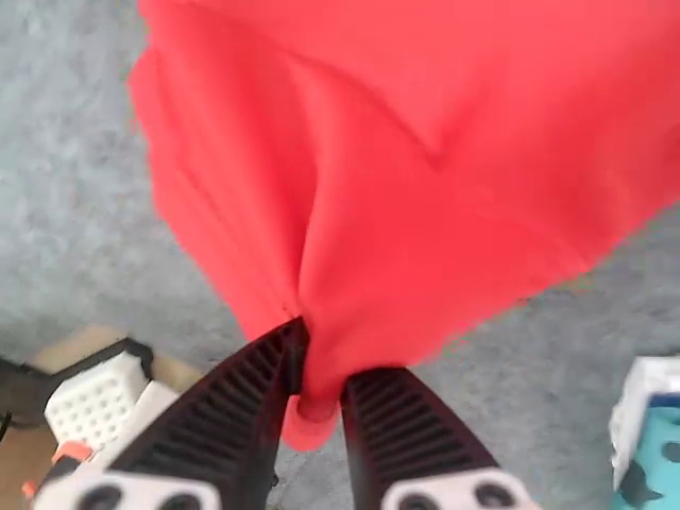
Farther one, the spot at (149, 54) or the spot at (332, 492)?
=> the spot at (332, 492)
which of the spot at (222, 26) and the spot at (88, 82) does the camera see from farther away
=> the spot at (88, 82)
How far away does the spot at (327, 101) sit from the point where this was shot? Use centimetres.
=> 15.5 centimeters
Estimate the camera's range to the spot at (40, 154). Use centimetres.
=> 19.5 centimeters
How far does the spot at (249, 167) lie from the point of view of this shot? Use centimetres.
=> 16.1 centimeters
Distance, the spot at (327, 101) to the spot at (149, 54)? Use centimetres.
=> 6.9 centimeters
